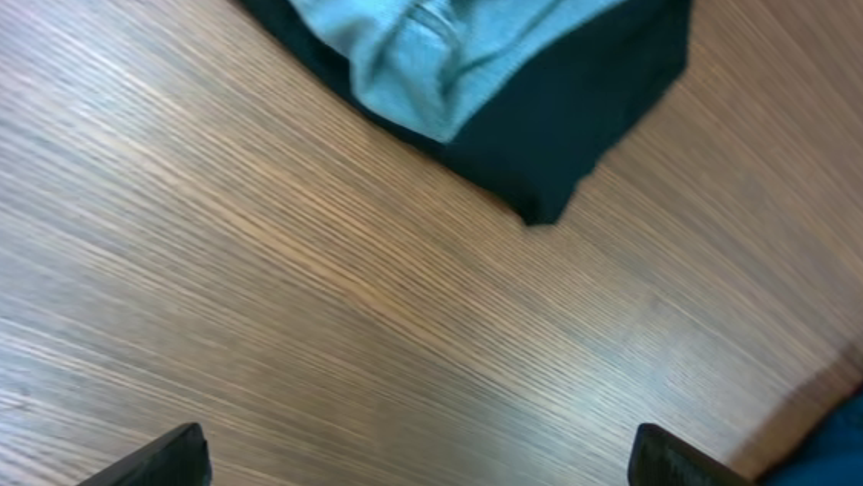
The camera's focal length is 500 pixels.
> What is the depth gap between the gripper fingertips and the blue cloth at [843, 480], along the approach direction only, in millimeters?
174 millimeters
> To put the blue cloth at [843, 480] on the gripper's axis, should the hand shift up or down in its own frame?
down
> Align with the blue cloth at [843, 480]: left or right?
right
